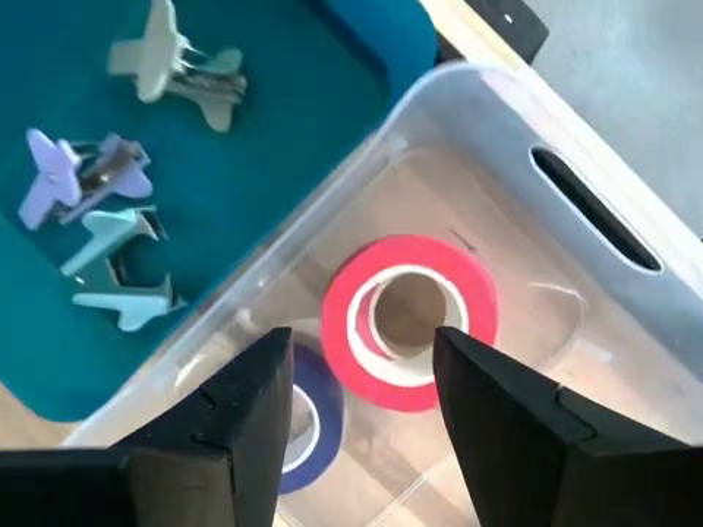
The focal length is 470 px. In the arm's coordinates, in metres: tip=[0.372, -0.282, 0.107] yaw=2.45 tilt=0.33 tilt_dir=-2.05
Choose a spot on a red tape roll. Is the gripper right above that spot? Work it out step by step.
Red tape roll: at (390, 379)
Going straight down, the gripper lands at: (367, 307)
Gap right in the image ≈ 0.009 m
Gap up in the image ≈ -0.026 m
Image right, in the arm's axes = (cos(yaw), sin(yaw)) = (cos(2.45), sin(2.45)) = (-0.770, 0.638)
Image up, in the arm's axes = (-sin(yaw), cos(yaw)) = (-0.638, -0.770)
Move = gap right × image right + gap up × image up = 0.009 × (-0.770, 0.638) + (-0.026) × (-0.638, -0.770) = (0.010, 0.026) m
Goal = tip + move = (0.372, -0.282) + (0.010, 0.026) = (0.382, -0.256) m
Distance to move = √(0.010² + 0.026²) = 0.028 m
Lined up (within 0.02 m)? 0.028 ≥ 0.02, so no
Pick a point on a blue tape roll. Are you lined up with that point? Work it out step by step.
Blue tape roll: at (311, 453)
Going straight down, the gripper lands at: (367, 307)
Gap right in the image ≈ -0.022 m
Gap up in the image ≈ -0.065 m
Image right, in the arm's axes = (cos(yaw), sin(yaw)) = (cos(2.45), sin(2.45)) = (-0.770, 0.638)
Image up, in the arm's axes = (-sin(yaw), cos(yaw)) = (-0.638, -0.770)
Move = gap right × image right + gap up × image up = -0.022 × (-0.770, 0.638) + (-0.065) × (-0.638, -0.770) = (0.058, 0.036) m
Goal = tip + move = (0.372, -0.282) + (0.058, 0.036) = (0.430, -0.246) m
Distance to move = √(0.058² + 0.036²) = 0.068 m
Lined up (within 0.02 m)? 0.068 ≥ 0.02, so no
